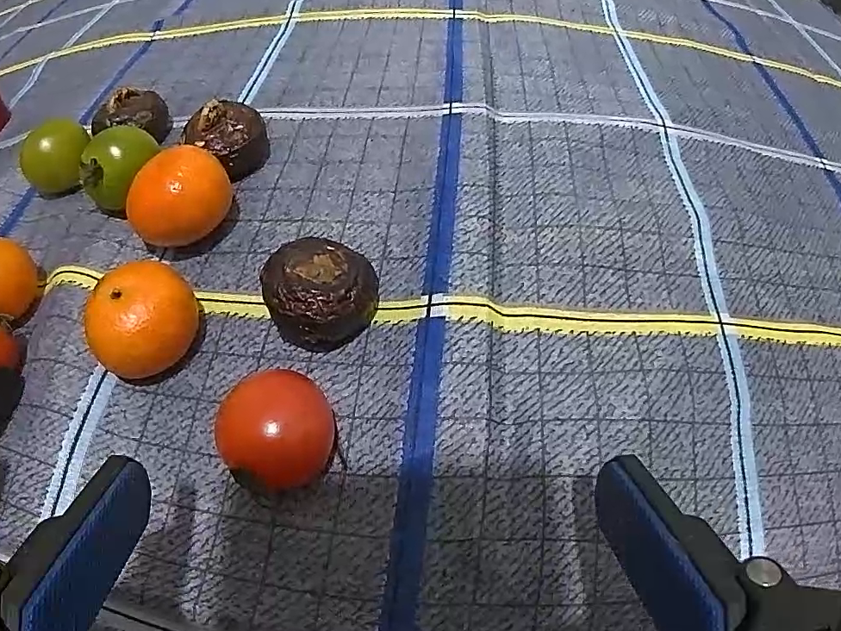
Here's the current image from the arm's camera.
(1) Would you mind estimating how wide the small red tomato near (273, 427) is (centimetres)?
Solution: approx. 3 cm
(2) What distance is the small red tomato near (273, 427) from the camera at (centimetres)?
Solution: approx. 12 cm
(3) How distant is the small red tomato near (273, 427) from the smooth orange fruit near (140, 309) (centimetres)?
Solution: approx. 6 cm
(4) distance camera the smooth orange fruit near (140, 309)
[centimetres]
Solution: approx. 15 cm
